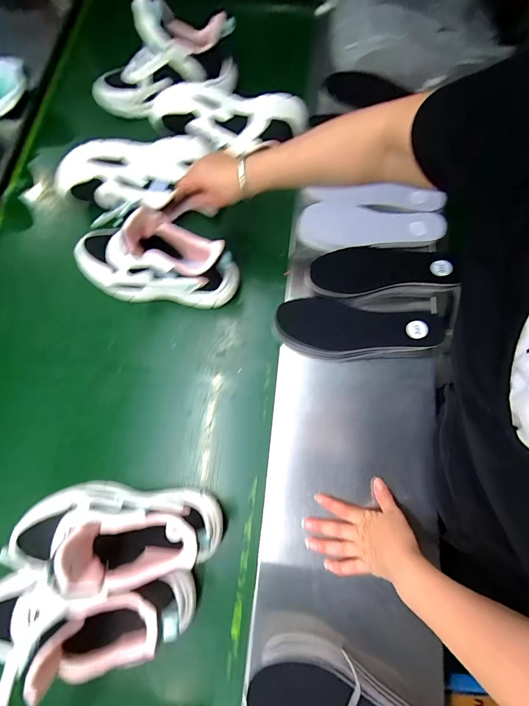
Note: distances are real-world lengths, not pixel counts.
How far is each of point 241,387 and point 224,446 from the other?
0.304ft

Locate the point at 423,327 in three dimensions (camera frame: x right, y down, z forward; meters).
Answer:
(0.235, -0.038, 0.488)

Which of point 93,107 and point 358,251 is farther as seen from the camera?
point 93,107

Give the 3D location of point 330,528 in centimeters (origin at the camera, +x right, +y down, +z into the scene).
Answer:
(8.7, 23.2, 43.6)

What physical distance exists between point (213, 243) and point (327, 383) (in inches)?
10.52

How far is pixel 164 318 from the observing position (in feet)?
1.855

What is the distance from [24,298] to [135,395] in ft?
0.885

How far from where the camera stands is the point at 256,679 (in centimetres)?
35.4

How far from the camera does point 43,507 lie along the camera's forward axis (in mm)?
448

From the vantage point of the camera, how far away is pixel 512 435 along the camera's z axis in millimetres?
214

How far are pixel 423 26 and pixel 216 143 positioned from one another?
1.485ft

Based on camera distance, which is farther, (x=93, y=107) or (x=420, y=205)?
(x=93, y=107)

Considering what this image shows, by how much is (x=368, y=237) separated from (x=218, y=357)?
33.1 cm

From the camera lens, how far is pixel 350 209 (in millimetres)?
559

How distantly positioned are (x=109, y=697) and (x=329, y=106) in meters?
0.955

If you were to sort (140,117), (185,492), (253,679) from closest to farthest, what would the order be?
1. (253,679)
2. (185,492)
3. (140,117)

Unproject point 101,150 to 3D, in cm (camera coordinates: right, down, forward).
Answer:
(-26.0, -32.4, 52.9)

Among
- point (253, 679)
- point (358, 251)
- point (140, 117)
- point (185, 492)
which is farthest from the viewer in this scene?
point (140, 117)

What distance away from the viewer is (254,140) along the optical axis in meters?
0.569

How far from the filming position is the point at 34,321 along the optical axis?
566mm

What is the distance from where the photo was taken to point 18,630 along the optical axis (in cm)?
38.2

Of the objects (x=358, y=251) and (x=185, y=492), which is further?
(x=358, y=251)

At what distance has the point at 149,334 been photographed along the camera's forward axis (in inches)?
22.14
